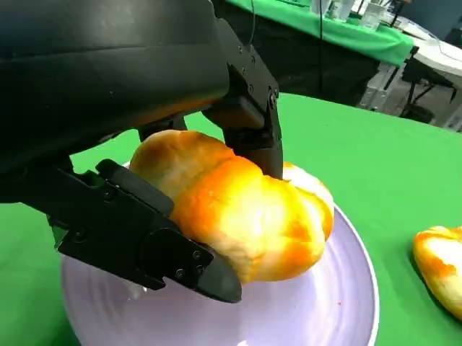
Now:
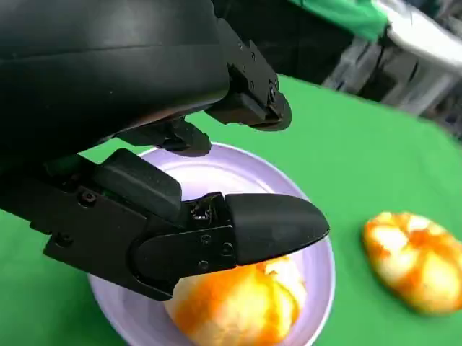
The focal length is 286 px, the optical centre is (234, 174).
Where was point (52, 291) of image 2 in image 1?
[22, 301]
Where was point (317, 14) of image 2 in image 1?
[338, 45]
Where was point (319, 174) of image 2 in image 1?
[351, 186]
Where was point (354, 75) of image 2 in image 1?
[384, 103]
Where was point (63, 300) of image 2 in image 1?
[32, 313]
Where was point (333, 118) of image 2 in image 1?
[363, 133]
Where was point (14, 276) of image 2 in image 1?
out of view
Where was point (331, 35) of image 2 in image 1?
[355, 64]
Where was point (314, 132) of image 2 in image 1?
[342, 146]
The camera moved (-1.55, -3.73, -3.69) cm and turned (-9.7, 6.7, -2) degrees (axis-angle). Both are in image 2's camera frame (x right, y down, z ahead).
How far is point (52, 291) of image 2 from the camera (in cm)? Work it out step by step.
Same point in image 1: (22, 301)
Lens distortion: too large to triangulate
Depth by eye ~ 18.4 cm
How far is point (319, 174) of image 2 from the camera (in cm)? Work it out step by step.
Same point in image 1: (351, 186)
Lens distortion: small
With the camera's turn undone = (351, 186) rotated by (9.7, -6.7, 2) degrees = (314, 141)
Disparity in y = 141 - 174 = -33 px
Pixels from centre = 141 - 174 = -33 px
Depth = (focal length * move down - pixels from centre * move ahead) / disparity = (286 * (-3.73) - (-33) * (-3.69)) / (-33) = (-1066.78 - 121.77) / (-33) = -1188.55 / (-33) = 36.0 cm
